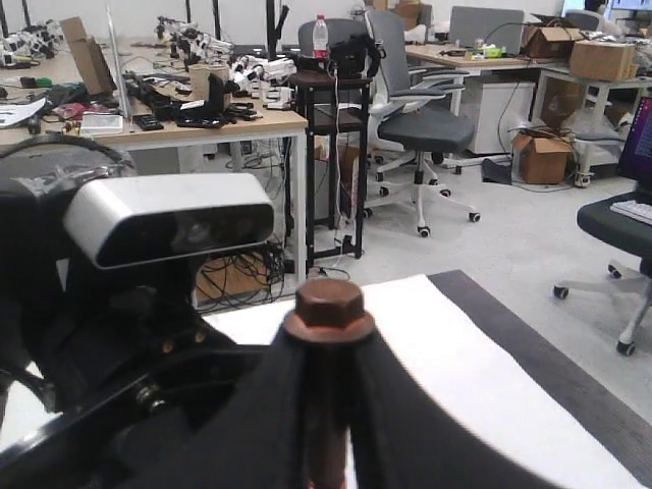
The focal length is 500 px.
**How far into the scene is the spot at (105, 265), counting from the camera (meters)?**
0.17 metres.

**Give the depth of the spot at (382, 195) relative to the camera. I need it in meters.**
3.11 metres.

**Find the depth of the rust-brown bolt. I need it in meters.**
0.10 metres.

